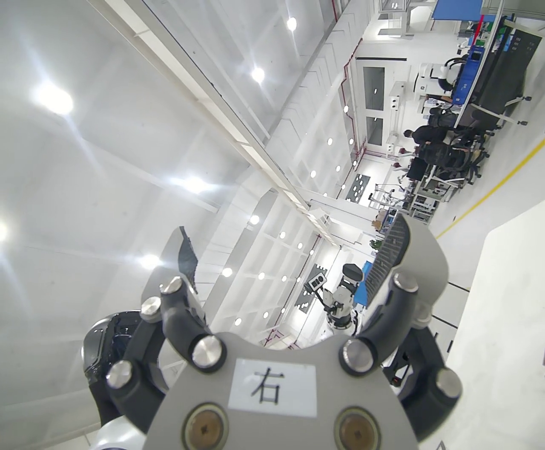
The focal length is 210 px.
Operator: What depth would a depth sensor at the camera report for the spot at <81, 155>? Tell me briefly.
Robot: Somewhere near 10.4 feet.
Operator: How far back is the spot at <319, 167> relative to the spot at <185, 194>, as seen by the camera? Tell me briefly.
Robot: by 7.3 feet
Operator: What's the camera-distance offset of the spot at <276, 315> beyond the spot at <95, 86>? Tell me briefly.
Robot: 14.1 feet more distance.
